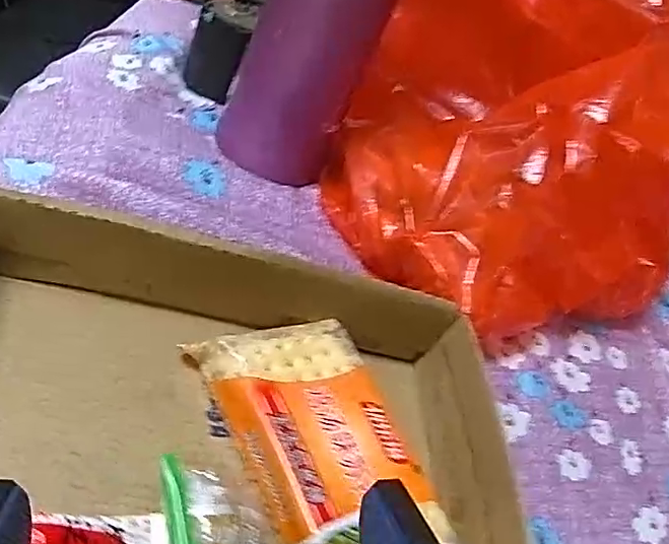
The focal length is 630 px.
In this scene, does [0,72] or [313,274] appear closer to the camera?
[313,274]

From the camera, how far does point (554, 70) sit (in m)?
0.304

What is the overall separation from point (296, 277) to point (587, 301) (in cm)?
18.5

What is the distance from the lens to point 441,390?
265mm

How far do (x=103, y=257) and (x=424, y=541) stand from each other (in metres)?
0.169

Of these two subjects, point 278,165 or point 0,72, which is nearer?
point 278,165

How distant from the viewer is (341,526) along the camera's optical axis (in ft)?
0.600

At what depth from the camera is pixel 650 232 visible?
342 millimetres

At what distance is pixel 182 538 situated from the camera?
0.155 metres

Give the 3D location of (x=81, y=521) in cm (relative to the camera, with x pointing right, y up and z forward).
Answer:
(-6.7, -6.8, 15.1)

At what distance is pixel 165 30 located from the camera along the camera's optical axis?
1.350ft

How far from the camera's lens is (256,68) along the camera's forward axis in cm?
30.8

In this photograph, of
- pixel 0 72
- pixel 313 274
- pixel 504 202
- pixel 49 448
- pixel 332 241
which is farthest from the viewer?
pixel 0 72

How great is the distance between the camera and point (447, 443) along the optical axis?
0.821 feet

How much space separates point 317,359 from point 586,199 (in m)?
0.157

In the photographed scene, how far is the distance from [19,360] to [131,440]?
50 mm

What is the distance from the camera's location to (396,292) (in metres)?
0.257

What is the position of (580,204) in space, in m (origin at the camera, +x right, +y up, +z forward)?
(0.120, 0.034, 0.286)

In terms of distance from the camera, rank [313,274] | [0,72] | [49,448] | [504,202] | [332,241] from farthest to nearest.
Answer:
[0,72], [332,241], [504,202], [313,274], [49,448]

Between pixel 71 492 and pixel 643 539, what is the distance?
0.272 metres

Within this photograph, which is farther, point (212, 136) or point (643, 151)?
point (212, 136)

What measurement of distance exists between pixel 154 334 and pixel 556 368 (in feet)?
0.716

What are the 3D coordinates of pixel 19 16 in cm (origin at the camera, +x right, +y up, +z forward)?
(-61.0, 54.1, 108.3)
